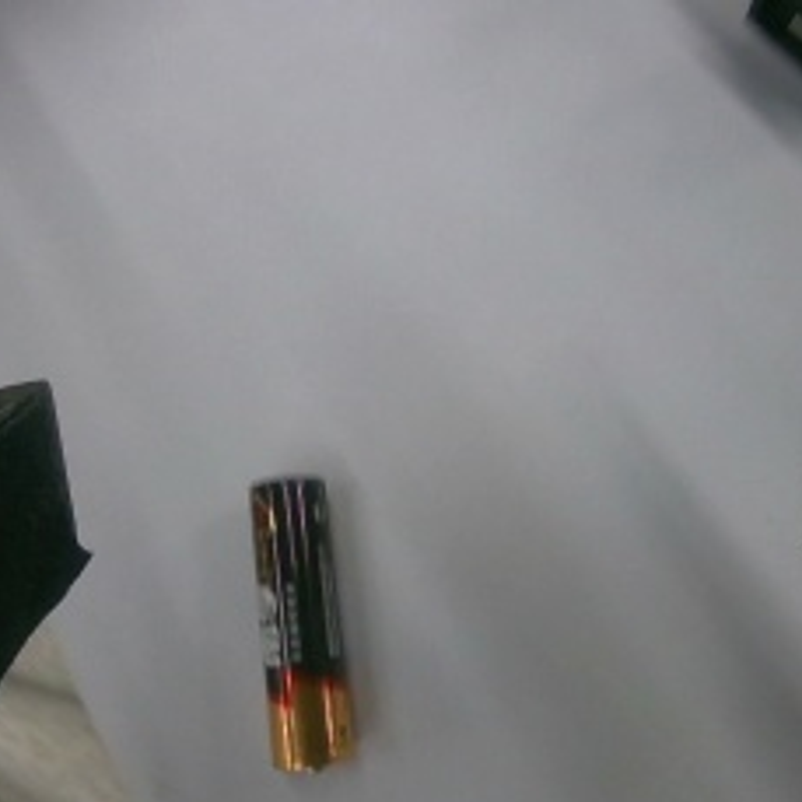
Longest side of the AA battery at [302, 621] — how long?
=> 50 millimetres.
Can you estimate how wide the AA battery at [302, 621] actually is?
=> 13 millimetres.
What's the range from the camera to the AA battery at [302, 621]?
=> 131 millimetres.
